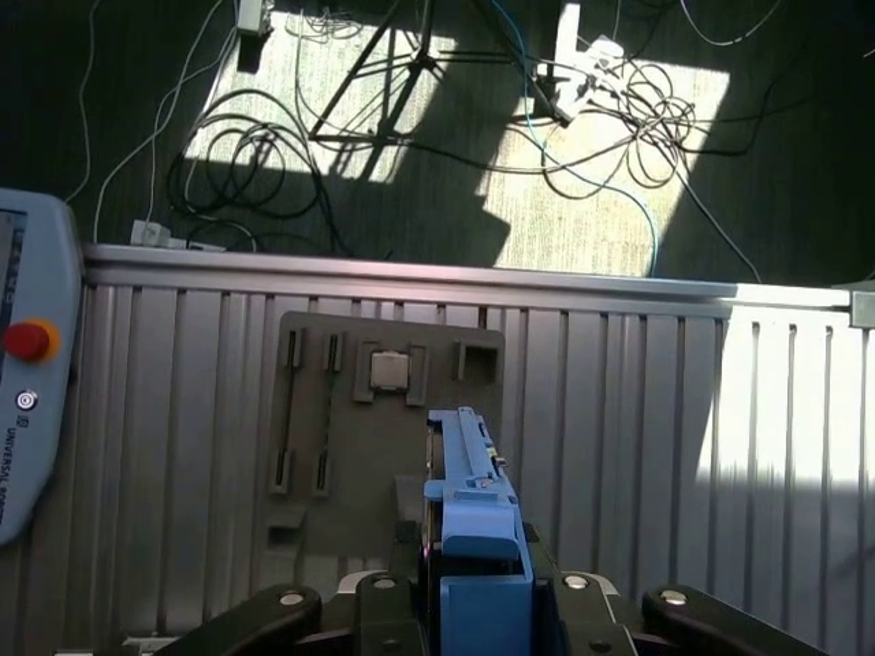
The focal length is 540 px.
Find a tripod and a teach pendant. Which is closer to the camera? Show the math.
Tripod: at (423, 60), depth ≈ 137.9 cm
Teach pendant: at (29, 369), depth ≈ 44.3 cm
Depths: 44.3 < 137.9
Answer: teach pendant
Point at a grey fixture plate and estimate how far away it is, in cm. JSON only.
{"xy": [342, 412], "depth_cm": 49.1}
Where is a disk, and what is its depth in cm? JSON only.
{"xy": [468, 498], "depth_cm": 12.6}
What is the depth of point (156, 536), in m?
0.49
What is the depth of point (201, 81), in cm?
133.9
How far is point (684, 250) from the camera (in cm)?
143.8
